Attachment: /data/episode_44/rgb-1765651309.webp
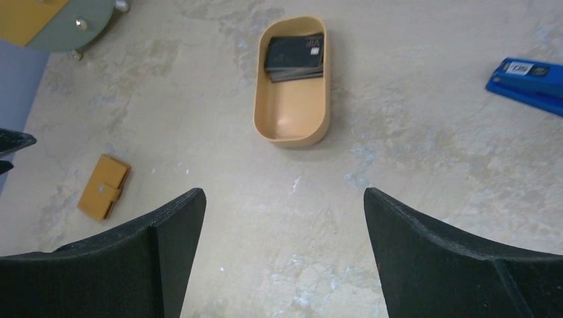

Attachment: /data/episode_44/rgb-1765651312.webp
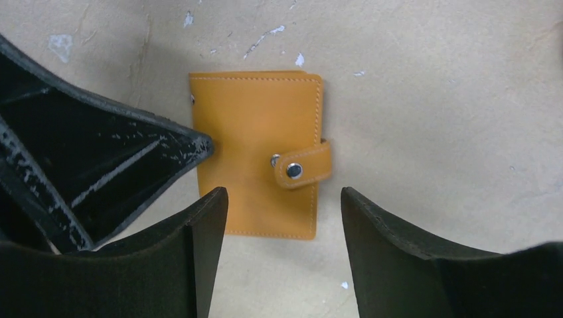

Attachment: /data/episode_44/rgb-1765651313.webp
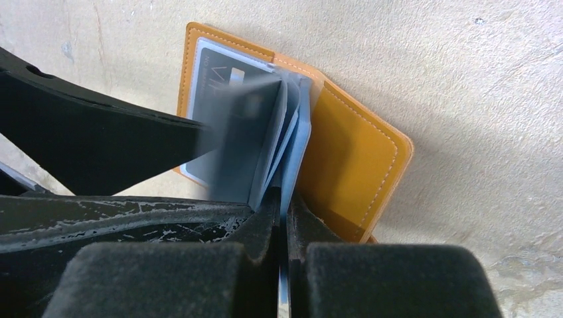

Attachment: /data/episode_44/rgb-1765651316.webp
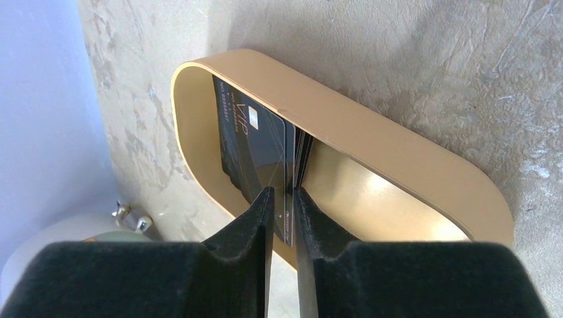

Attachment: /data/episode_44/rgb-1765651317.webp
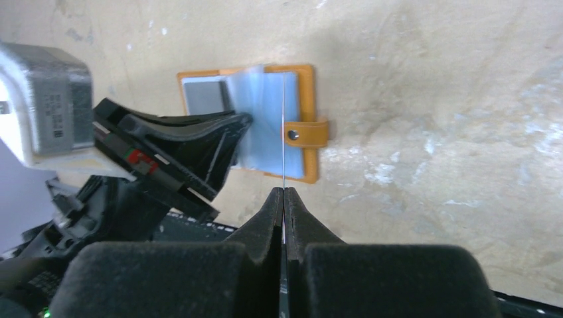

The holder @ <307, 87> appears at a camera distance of 23 cm.
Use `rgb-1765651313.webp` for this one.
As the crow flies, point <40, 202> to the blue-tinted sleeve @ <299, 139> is 7 cm.
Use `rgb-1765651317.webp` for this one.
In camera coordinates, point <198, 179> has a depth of 22 cm.
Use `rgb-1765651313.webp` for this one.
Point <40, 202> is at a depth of 7 cm.
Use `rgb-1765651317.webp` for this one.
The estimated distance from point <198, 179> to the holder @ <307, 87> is 11 cm.
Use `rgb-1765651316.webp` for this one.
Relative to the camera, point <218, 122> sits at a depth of 19 cm.
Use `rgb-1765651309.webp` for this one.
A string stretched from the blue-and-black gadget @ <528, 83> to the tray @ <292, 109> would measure 28 cm.
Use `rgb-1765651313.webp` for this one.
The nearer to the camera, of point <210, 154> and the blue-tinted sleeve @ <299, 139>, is the blue-tinted sleeve @ <299, 139>.
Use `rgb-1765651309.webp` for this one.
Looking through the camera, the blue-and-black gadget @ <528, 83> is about 30 cm away.
